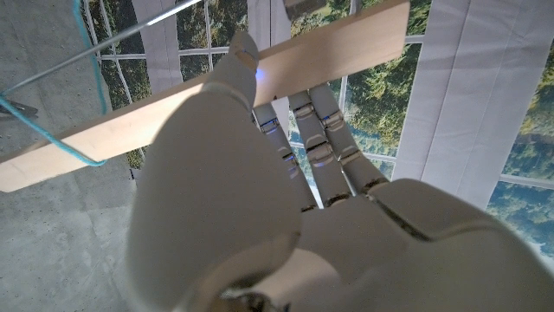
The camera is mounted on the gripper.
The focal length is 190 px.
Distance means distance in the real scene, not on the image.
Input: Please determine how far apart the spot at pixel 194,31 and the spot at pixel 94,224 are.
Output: It's about 85.0 cm.
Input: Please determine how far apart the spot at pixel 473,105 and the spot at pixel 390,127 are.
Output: It's about 11.8 cm.
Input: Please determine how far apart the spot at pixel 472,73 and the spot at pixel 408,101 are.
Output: It's about 8.9 cm.
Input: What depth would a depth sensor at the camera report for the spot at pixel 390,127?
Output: 37.7 cm or so.
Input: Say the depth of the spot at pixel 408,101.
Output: It's about 35.3 cm away.
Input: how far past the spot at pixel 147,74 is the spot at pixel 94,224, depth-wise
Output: Approximately 19.7 cm.
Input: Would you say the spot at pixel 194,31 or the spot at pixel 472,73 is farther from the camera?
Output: It would be the spot at pixel 194,31.
